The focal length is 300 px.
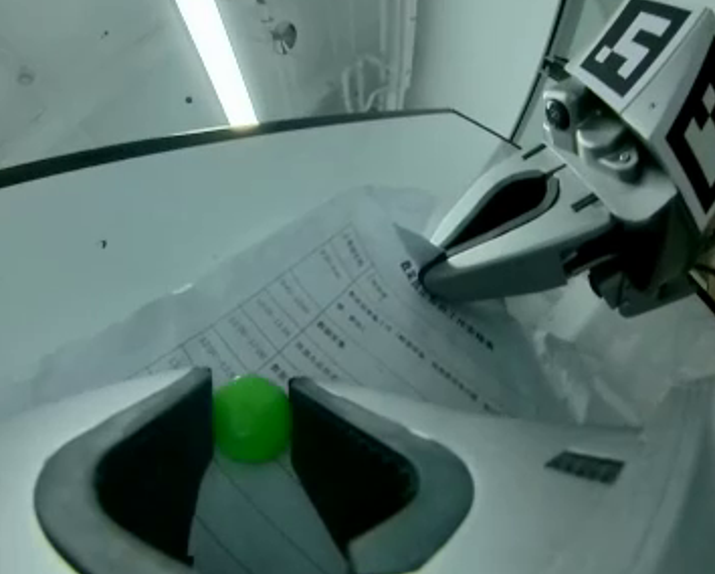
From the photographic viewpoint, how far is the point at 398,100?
8.696 ft

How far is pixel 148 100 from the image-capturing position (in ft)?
4.913

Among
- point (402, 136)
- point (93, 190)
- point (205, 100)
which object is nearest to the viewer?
point (93, 190)

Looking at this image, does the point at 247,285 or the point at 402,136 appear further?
the point at 402,136

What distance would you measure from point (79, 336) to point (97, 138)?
89.87 inches

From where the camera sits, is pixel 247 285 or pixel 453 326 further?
pixel 453 326

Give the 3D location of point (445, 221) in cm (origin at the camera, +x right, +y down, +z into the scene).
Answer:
(5.9, -4.1, 20.5)

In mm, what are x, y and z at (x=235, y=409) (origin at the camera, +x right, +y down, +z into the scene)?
(-43, 47, 107)

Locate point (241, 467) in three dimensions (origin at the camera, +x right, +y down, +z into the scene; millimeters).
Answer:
(-41, 75, 112)

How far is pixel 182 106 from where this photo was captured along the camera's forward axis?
175.7cm

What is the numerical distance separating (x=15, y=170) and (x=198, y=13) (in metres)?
1.405

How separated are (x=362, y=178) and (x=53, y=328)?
0.774ft

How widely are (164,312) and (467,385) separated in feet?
0.473

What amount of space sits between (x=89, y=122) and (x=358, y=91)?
7.807 feet

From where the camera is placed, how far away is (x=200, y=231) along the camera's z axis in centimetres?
14.4

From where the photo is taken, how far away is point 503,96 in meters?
2.304

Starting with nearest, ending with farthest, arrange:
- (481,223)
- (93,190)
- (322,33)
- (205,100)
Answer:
(93,190)
(481,223)
(205,100)
(322,33)

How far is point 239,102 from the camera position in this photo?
4.571 feet

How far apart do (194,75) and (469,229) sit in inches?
94.47

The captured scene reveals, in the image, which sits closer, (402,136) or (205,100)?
(402,136)

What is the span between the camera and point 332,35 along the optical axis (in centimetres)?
226.2

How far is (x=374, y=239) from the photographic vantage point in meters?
0.190

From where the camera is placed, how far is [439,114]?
56.4cm
